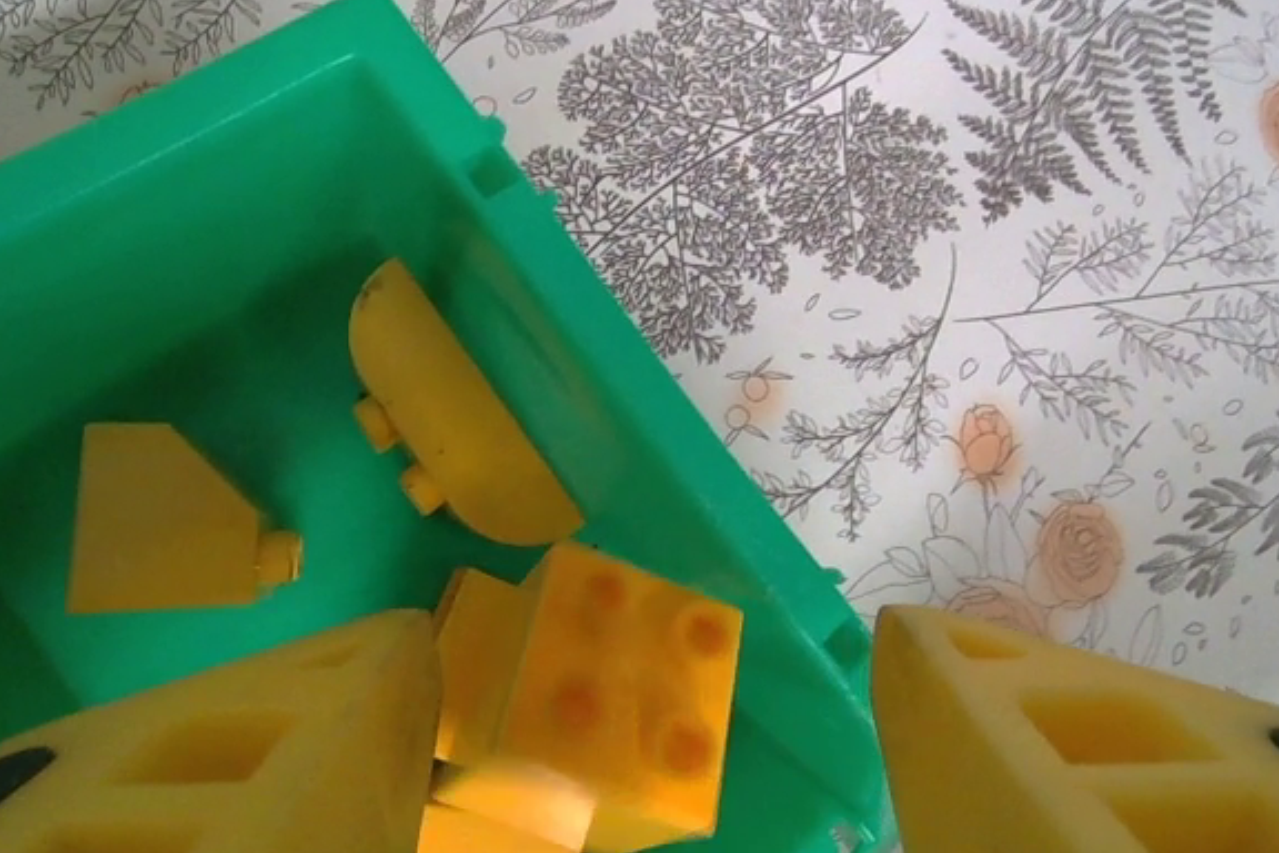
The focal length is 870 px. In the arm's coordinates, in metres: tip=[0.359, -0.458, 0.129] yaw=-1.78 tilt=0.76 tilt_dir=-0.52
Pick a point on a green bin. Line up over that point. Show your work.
Green bin: at (189, 174)
Going straight down, the gripper lands at: (599, 630)
Gap right in the picture ≈ -0.059 m
Gap up in the picture ≈ 0.063 m
Picture right, in the arm's axes = (cos(yaw), sin(yaw)) = (cos(-1.78), sin(-1.78)) = (-0.208, -0.978)
Picture up, in the arm's axes = (-sin(yaw), cos(yaw)) = (0.978, -0.208)
Move = gap right × picture right + gap up × picture up = -0.059 × (-0.208, -0.978) + 0.063 × (0.978, -0.208) = (0.074, 0.045) m
Goal = tip + move = (0.359, -0.458) + (0.074, 0.045) = (0.433, -0.413) m
Distance to move = √(0.074² + 0.045²) = 0.087 m
Lined up before the move (within 0.02 m)? 0.087 ≥ 0.02, so no
